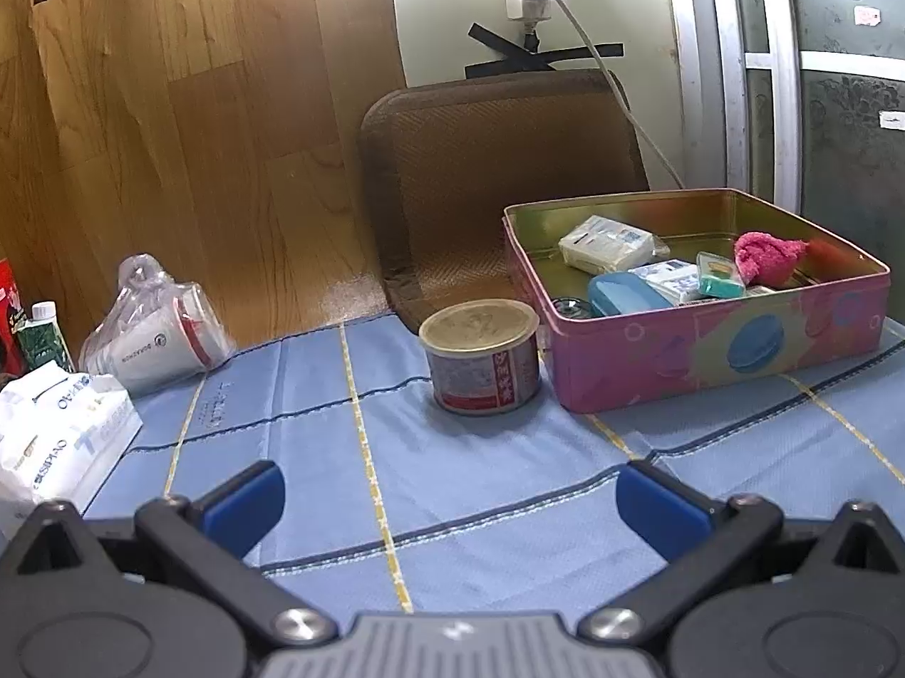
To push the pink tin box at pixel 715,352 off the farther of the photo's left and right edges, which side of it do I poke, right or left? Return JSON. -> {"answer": "right"}
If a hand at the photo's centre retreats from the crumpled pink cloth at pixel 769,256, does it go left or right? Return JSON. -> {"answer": "left"}
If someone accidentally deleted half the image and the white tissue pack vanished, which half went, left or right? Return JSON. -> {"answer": "left"}
